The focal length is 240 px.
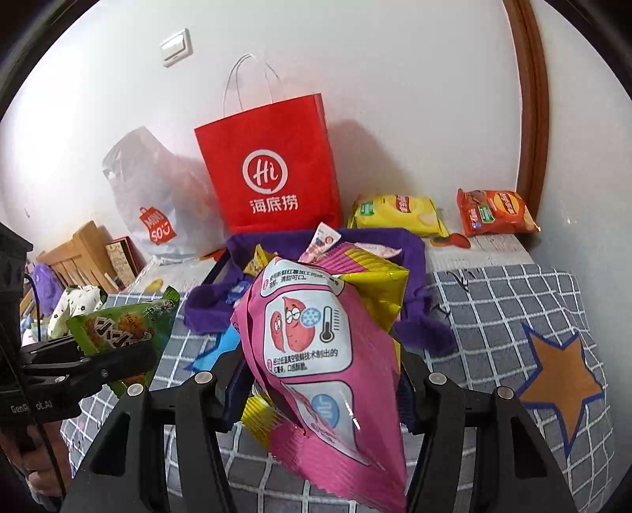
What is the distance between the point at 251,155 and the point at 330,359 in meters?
0.40

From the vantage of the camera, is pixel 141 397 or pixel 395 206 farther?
pixel 395 206

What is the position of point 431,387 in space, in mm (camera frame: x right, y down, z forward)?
(37, 39, 68)

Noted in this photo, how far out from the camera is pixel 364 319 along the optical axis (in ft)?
0.26

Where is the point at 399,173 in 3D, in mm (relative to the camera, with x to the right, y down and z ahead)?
(172, -208, 488)

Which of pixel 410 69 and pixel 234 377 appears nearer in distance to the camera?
pixel 234 377

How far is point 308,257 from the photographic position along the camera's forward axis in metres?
0.38

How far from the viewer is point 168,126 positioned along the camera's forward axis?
0.45m

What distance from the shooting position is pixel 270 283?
8.4cm

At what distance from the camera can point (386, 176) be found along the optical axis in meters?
0.50

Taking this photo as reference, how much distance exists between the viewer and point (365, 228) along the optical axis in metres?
0.42

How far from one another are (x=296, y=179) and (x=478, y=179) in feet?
1.38

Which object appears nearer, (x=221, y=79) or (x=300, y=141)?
(x=300, y=141)

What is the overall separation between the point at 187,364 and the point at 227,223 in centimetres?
29.8

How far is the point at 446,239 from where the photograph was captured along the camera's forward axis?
0.42 meters

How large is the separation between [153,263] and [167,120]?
14.85 inches

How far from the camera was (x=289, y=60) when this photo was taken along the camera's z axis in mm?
358

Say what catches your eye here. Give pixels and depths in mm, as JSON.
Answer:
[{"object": "white wall", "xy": [395, 98], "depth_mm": 389}, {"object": "red paper bag", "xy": [271, 170], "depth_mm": 390}, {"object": "pink snack packet", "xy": [316, 355], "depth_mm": 66}]
